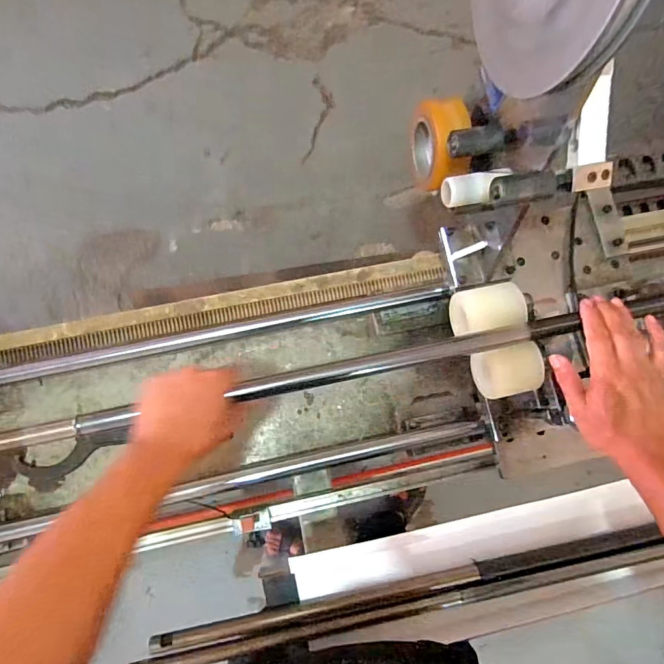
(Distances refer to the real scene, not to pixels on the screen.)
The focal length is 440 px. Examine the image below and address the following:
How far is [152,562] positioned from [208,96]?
1.649 m

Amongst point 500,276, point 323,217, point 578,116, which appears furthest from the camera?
point 323,217

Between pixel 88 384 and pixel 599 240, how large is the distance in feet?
2.955

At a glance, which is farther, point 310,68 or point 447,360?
point 310,68

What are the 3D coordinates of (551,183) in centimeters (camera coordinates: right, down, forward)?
(23.0, -15.4, 46.7)

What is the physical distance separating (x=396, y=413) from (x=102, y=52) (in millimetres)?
1940

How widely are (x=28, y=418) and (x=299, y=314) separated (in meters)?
0.480

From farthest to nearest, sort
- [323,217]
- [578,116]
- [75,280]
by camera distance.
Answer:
[323,217] → [75,280] → [578,116]

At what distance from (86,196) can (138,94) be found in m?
0.431

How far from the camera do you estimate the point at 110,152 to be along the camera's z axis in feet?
5.075

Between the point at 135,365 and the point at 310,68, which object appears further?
the point at 310,68

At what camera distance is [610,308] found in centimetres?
51.1

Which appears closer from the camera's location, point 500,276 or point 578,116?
point 578,116

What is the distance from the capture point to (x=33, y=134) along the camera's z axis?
1521mm

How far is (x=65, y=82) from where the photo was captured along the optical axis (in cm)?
178.8

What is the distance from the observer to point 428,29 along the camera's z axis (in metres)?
2.158

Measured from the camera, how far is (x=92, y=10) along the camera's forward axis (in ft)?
5.852

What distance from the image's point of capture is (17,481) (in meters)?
0.695

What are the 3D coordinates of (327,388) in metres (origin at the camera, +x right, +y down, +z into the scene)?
(-0.007, 0.101, 0.758)

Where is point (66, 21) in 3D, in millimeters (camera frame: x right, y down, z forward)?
(-1054, -1227, 1783)

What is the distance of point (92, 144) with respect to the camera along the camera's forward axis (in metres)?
1.543

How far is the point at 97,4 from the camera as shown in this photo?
178.3 cm

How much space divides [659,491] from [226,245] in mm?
1434
